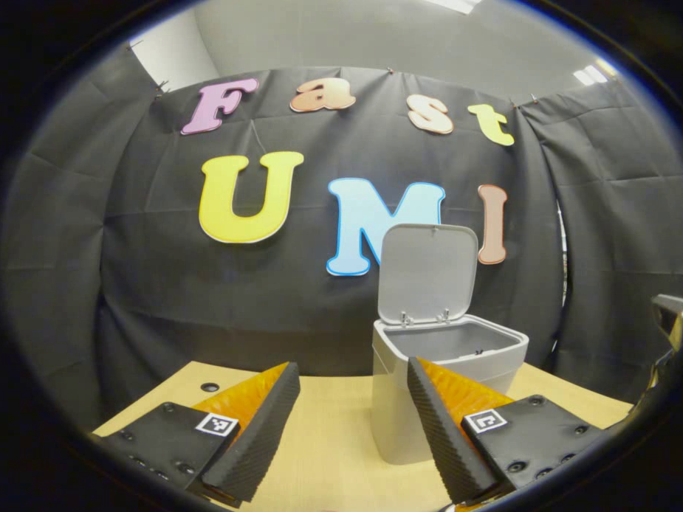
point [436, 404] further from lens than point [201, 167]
No
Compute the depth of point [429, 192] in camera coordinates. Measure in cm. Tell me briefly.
I'd say 69.2 cm.
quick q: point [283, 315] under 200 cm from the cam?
Yes
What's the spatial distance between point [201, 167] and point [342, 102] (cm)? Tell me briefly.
Looks like 57.4 cm.
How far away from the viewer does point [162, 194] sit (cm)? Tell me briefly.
The depth is 63.8 cm.
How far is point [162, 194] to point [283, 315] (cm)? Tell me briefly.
Best guess: 64.7 cm.
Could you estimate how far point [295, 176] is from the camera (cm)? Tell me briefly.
Roughly 67.7 cm from the viewpoint.
